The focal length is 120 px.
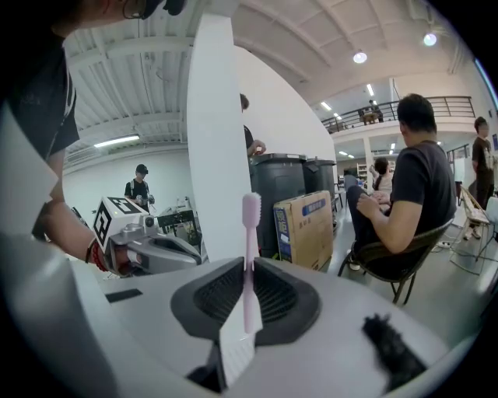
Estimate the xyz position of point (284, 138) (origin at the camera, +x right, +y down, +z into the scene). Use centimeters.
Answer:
(56.9, -101.1, 181.3)

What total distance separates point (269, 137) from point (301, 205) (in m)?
1.335

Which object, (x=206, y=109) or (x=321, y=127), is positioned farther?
(x=321, y=127)

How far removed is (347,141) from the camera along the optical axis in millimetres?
4106

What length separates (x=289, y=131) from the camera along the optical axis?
1.892 m

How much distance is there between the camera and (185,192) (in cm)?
349.0

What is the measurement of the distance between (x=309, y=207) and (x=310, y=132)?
2.395 m

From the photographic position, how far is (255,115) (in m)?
1.514

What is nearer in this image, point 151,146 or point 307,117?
point 307,117

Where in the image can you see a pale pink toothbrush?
(250,257)

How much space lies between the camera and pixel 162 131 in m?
2.552

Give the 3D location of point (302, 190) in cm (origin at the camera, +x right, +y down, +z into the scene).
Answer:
(48.6, -7.3, 103.5)

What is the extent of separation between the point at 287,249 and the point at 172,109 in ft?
10.248

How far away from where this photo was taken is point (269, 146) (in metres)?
1.652

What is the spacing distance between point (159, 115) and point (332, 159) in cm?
462.2

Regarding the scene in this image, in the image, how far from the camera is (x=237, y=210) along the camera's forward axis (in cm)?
51.9

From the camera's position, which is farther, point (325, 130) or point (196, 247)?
point (325, 130)

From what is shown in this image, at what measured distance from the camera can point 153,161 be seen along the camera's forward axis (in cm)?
297.4
